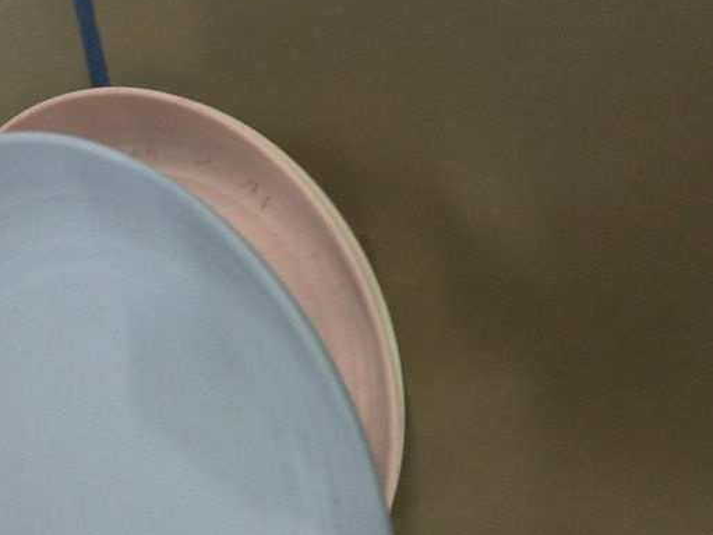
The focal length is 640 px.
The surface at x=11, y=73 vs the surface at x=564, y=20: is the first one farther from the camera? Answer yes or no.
yes
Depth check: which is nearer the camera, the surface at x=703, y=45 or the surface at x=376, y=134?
That would be the surface at x=703, y=45.
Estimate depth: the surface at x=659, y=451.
It's about 8.7 in away.
